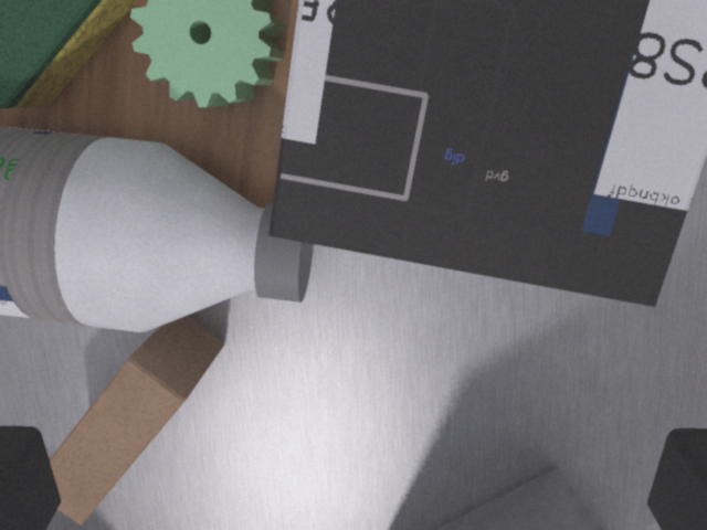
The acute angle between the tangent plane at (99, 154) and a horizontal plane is 65°.
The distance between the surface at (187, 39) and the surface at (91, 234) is 65 mm.
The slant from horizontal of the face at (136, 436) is 0°.
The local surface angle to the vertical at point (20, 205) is 65°.
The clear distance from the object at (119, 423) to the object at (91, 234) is 6 mm.
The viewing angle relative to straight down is 17°.
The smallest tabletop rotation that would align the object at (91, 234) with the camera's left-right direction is 5°.
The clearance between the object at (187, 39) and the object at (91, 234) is 14 mm.
